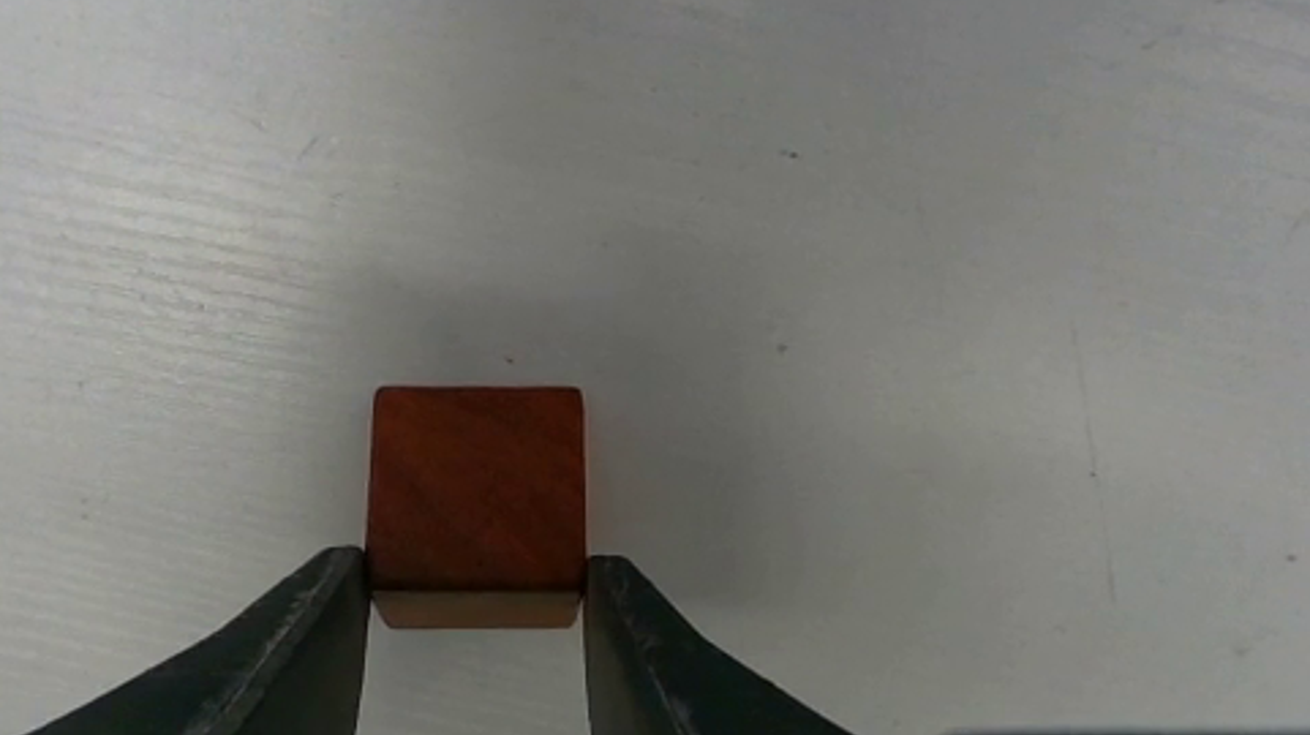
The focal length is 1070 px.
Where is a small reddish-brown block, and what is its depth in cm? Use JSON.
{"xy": [480, 469], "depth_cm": 14.3}
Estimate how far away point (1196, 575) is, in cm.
16.3
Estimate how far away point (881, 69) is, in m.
0.131
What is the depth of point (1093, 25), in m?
0.129
